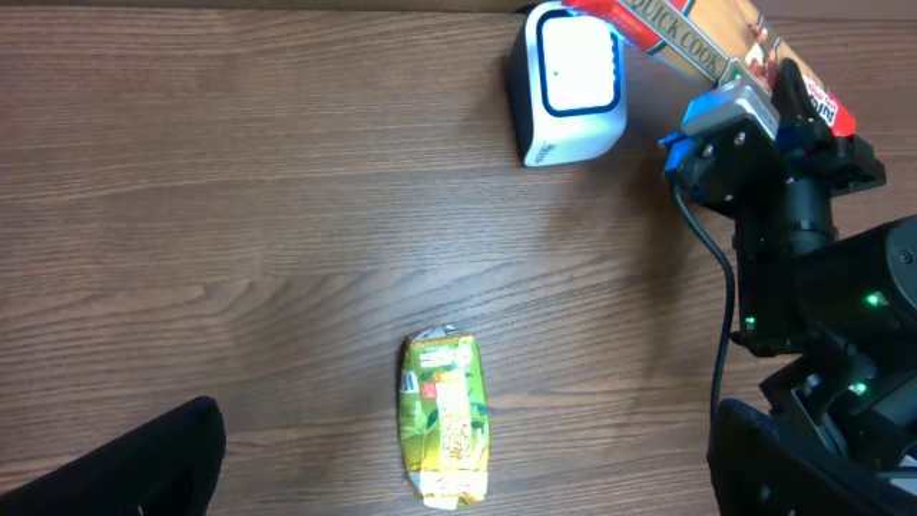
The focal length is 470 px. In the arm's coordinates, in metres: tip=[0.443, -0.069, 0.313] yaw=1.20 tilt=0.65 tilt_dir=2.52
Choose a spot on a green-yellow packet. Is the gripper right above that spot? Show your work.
Green-yellow packet: at (444, 423)
Spot straight below the gripper: (392, 359)
Error right in the picture ≈ 0.042 m
Error up in the picture ≈ -0.049 m
Picture right, in the arm's axes = (cos(yaw), sin(yaw)) = (cos(1.20), sin(1.20)) = (0.362, 0.932)
Picture up, in the arm's axes = (-sin(yaw), cos(yaw)) = (-0.932, 0.362)
Move = error right × picture right + error up × picture up = 0.042 × (0.362, 0.932) + (-0.049) × (-0.932, 0.362) = (0.061, 0.021) m
Goal = tip + move = (0.443, -0.069) + (0.061, 0.021) = (0.504, -0.048) m
Length of the move = √(0.061² + 0.021²) = 0.065 m
Lined up (within 0.02 m)? 0.065 ≥ 0.02, so no
